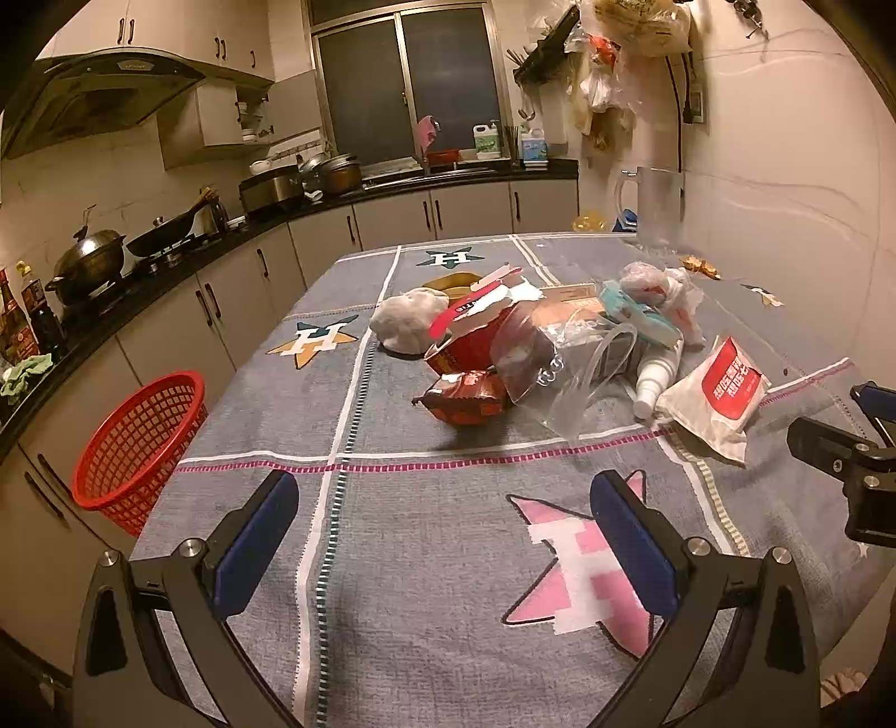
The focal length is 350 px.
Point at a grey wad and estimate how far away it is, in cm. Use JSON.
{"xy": [406, 322], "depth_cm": 27.5}
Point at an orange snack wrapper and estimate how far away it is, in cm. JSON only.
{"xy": [465, 395], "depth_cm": 18.4}
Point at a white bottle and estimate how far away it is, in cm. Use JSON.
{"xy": [656, 381], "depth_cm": 19.6}
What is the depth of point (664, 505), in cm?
14.3
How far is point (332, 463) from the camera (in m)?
0.20
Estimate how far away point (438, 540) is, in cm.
15.2
